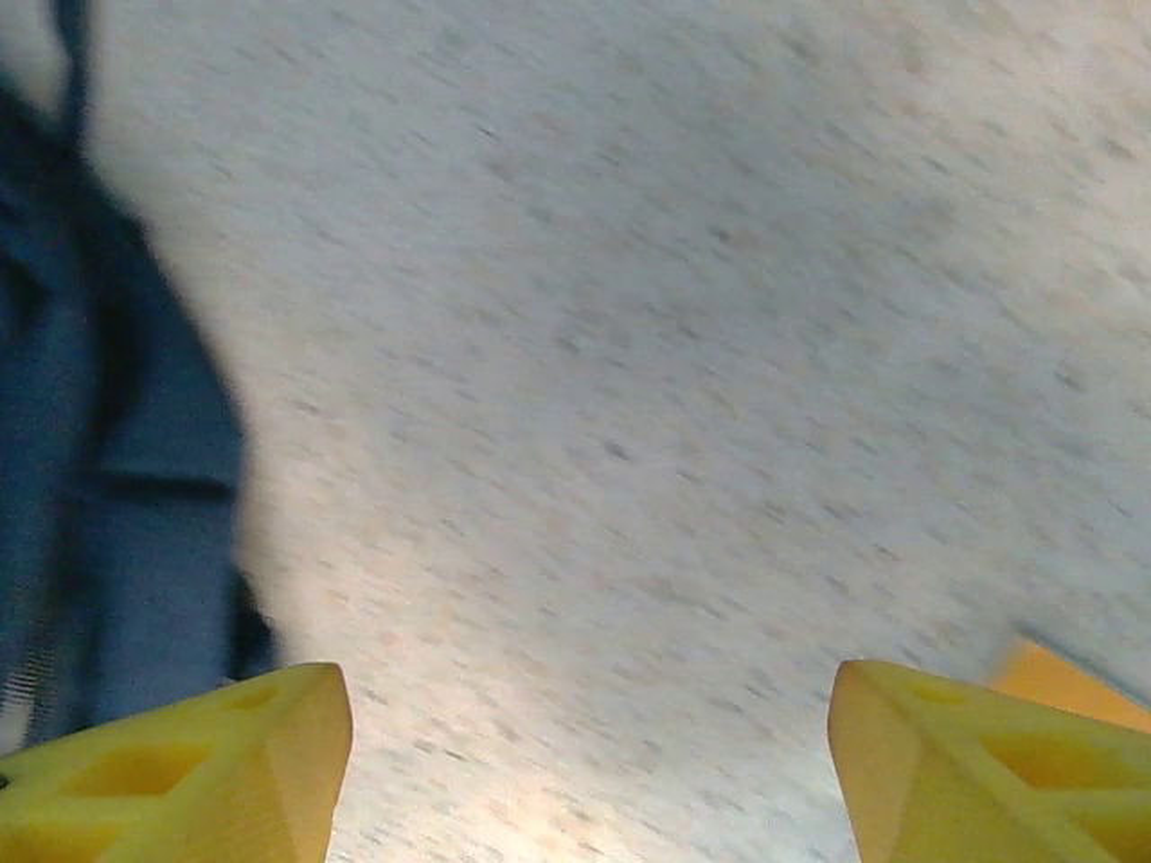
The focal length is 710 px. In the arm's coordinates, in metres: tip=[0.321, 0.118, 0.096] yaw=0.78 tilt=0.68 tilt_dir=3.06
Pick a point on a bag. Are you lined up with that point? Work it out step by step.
Bag: pixel (130, 615)
Spot straight below the gripper: (750, 594)
Offset right in the image ≈ -0.172 m
Offset up in the image ≈ -0.012 m
Image right, in the arm's axes = (cos(yaw), sin(yaw)) = (cos(0.78), sin(0.78)) = (0.711, 0.703)
Image up, in the arm's axes = (-sin(yaw), cos(yaw)) = (-0.703, 0.711)
Move = offset right × image right + offset up × image up = -0.172 × (0.711, 0.703) + (-0.012) × (-0.703, 0.711) = (-0.114, -0.129) m
Goal = tip + move = (0.321, 0.118) + (-0.114, -0.129) = (0.207, -0.011) m
Distance to move = √((-0.114)² + (-0.129)²) = 0.172 m
Lined up (within 0.02 m)? 0.172 ≥ 0.02, so no
